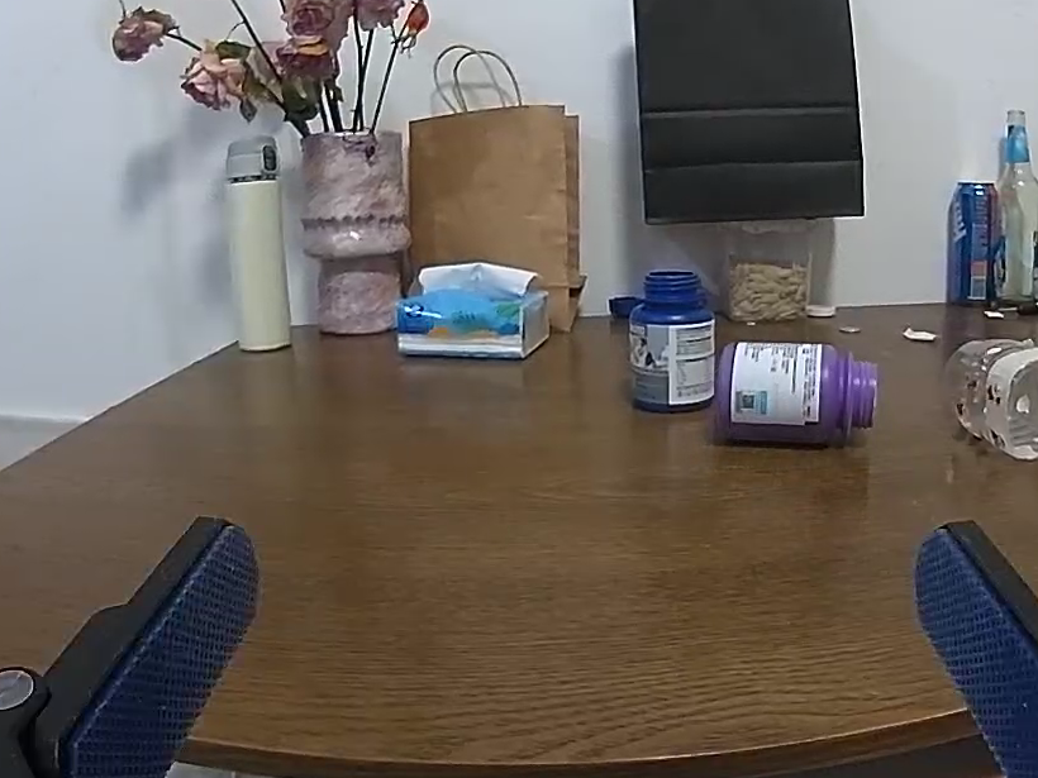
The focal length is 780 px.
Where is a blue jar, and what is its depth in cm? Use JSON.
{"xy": [669, 323], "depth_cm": 56.3}
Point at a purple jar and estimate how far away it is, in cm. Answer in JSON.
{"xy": [775, 391], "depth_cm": 46.1}
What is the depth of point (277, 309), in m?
0.837
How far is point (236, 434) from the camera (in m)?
0.534
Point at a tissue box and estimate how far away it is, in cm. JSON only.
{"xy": [472, 311], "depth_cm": 76.1}
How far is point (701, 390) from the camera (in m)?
0.573
